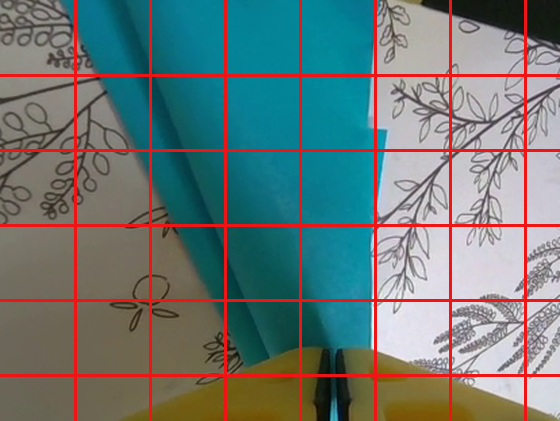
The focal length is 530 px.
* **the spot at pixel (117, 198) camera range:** 0.086 m
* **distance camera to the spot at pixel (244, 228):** 0.095 m
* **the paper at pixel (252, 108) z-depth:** 0.090 m
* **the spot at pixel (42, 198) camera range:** 0.082 m
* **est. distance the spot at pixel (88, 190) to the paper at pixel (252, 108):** 0.029 m
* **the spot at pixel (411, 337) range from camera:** 0.119 m
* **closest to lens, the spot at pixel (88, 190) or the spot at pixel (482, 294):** The spot at pixel (88, 190)
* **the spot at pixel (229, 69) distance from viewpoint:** 0.087 m
